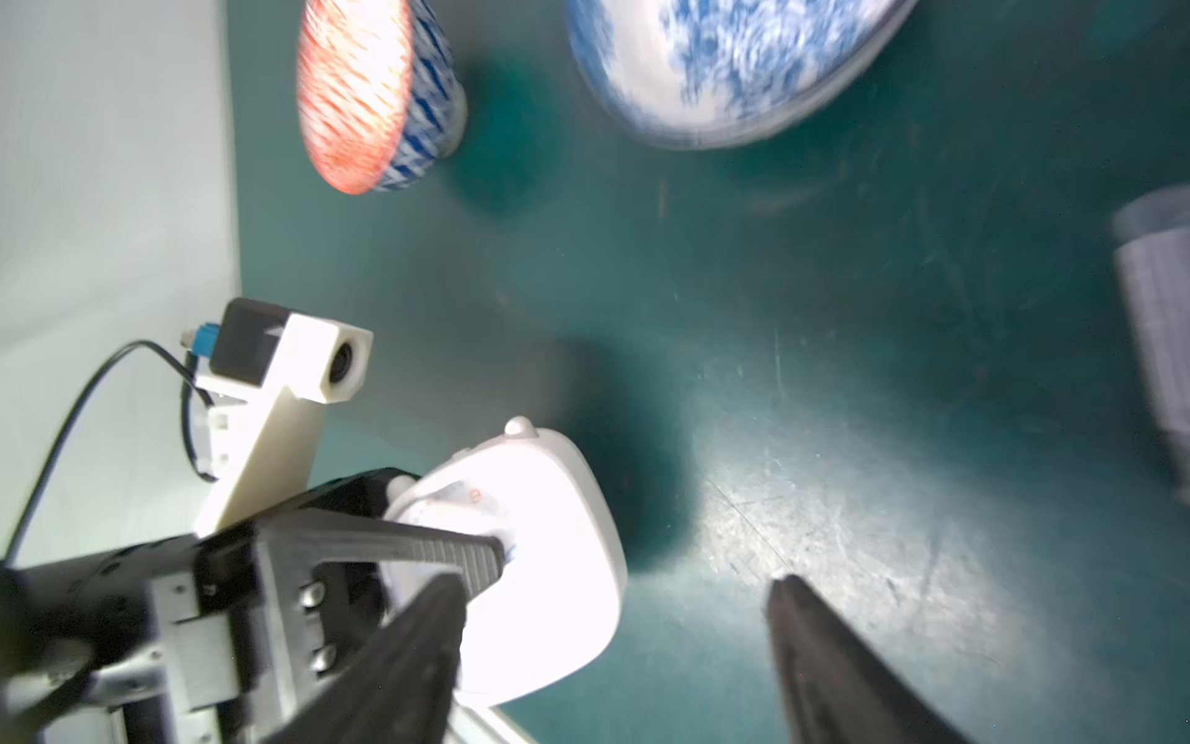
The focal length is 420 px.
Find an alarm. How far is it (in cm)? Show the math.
Pixel: (554, 580)
Opposite edges: (471, 448), (561, 677)
Size in the image = √((561 - 471)² + (677 - 448)²) = 246 px
True size ≈ 9.0 cm
Distance = focal length · true size / size in the image = 420 · 9.0 / 246 = 15.4 cm
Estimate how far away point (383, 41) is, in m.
0.231
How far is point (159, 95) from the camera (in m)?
0.475
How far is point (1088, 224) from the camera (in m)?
0.123
